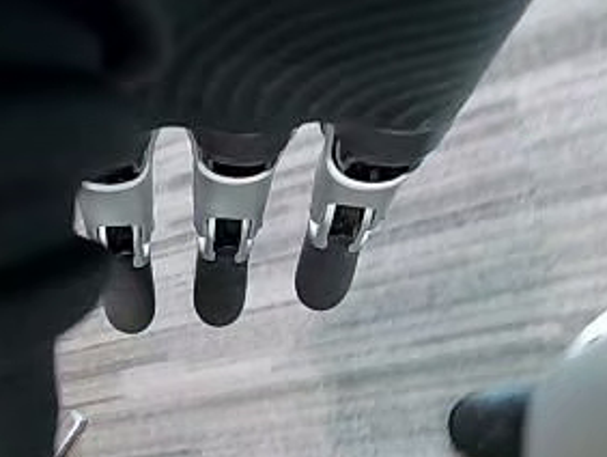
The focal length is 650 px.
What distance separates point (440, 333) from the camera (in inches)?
22.62

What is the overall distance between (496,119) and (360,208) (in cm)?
48.1

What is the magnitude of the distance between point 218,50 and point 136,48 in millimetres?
14

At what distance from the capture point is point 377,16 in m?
0.070

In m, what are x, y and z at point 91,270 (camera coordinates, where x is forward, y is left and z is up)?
(0.060, 0.020, -0.004)

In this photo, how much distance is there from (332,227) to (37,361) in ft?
0.341

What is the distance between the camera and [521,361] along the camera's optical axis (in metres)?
0.552

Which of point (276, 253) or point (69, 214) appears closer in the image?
point (69, 214)

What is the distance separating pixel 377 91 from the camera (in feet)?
0.279

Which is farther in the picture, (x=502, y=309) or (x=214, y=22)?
(x=502, y=309)

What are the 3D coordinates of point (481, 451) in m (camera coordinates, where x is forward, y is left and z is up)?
(0.532, -0.142, -0.179)

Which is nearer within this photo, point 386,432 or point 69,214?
point 69,214

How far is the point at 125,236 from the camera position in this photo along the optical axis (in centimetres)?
13.8

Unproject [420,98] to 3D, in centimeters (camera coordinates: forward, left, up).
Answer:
(9.2, -1.4, 1.6)

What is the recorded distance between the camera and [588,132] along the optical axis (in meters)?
0.580

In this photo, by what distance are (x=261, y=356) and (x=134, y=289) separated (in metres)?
0.467

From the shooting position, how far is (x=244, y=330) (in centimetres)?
62.4

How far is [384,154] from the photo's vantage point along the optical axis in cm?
11.4

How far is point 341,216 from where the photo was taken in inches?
6.01

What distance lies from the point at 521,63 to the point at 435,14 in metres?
0.568

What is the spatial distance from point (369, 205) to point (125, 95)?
0.095 m
